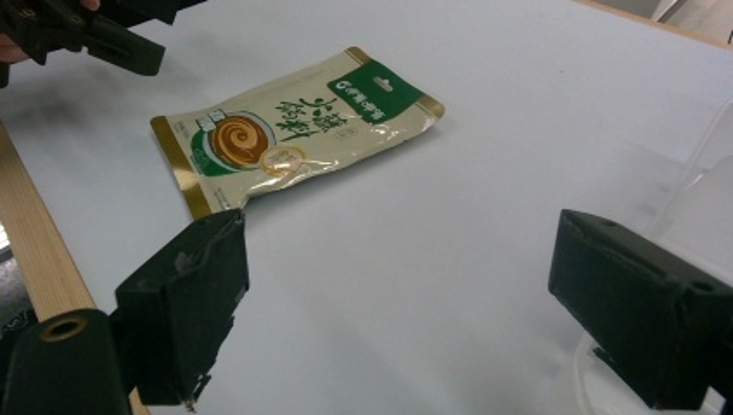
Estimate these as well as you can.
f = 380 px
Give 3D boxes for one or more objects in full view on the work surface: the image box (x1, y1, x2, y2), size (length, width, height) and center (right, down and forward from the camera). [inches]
- beige green food packet: [150, 48, 444, 218]; [7.1, 4.6, 0.6]; [-2.1, -2.5, 10.9] in

